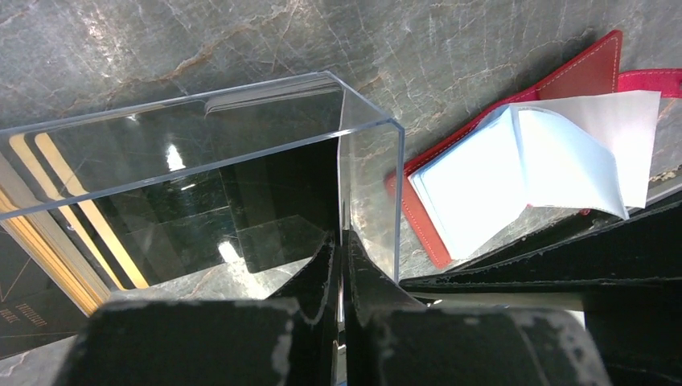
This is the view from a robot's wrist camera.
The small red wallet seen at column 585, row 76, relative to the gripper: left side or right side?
right
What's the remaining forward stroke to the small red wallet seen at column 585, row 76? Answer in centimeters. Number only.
10.2
